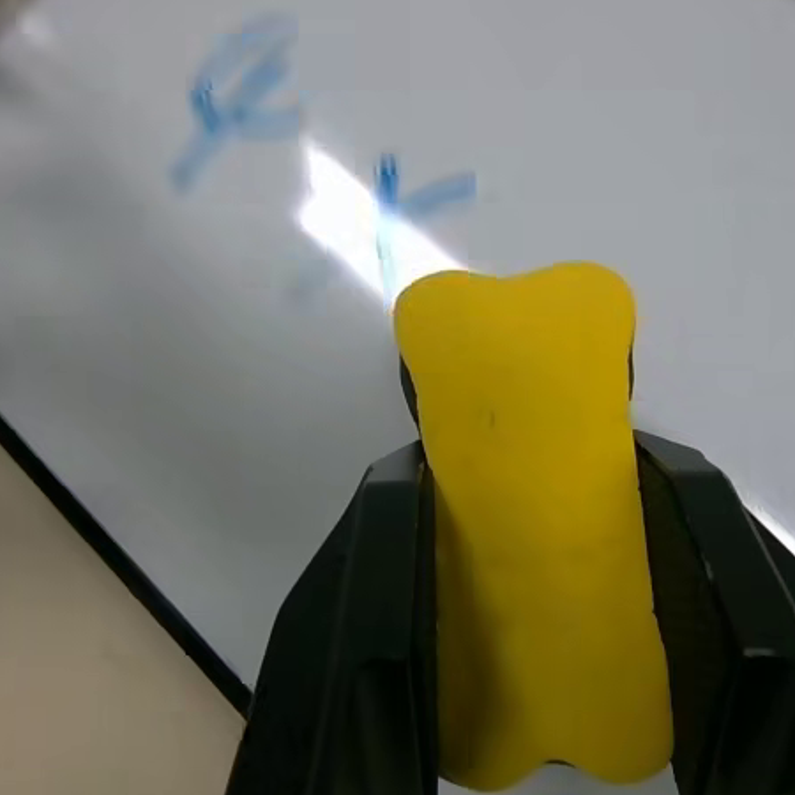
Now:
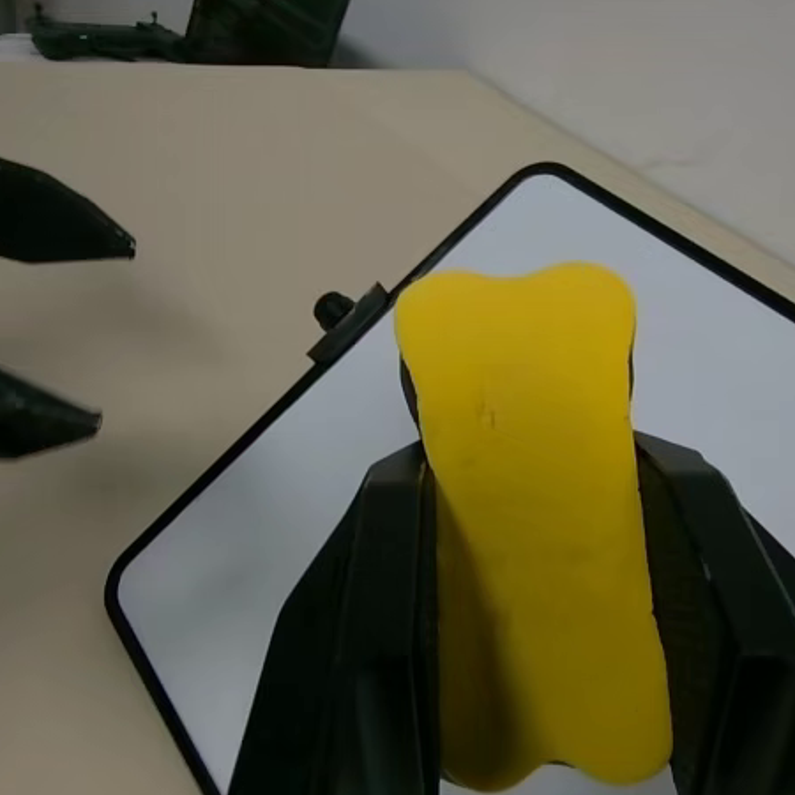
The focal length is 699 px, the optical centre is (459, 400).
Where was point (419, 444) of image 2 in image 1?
on the gripper
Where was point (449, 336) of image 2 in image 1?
moved
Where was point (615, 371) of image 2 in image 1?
moved
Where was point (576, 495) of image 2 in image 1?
moved
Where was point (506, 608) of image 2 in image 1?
moved
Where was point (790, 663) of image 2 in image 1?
on the gripper
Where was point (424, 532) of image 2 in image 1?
on the gripper
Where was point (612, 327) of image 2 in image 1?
moved
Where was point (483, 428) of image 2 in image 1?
moved
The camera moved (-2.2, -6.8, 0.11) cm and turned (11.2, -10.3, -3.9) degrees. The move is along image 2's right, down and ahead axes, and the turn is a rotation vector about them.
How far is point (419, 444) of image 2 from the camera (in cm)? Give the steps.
In image 1: it moves with the camera, so can't triangulate
Estimated depth ≈ 9.7 cm
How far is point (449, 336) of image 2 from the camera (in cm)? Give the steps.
In image 1: it moved, so can't triangulate
Estimated depth ≈ 9.5 cm
